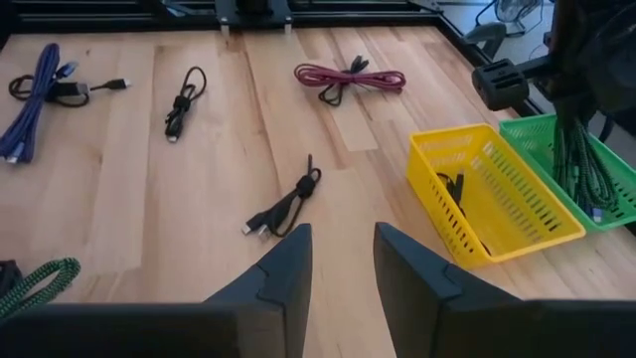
For the slowest grab of the green basket seen at x=529, y=132, should the gripper parked at the left or right edge of the picture be used?

left

Compared with panning left, does panning the camera right carry less or more chance of the yellow basket seen at x=518, y=222 blocking the middle of the view?

more

